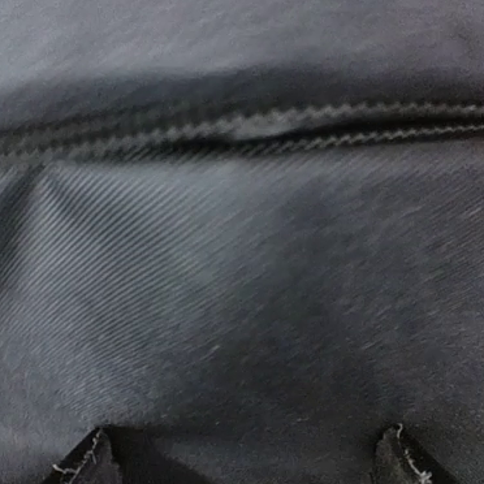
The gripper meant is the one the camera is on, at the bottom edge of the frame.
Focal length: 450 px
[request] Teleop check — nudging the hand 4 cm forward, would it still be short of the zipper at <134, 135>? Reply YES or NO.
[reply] NO
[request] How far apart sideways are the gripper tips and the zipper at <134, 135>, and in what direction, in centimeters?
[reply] left by 2.1 cm
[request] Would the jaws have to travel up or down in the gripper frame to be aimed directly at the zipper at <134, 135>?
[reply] up
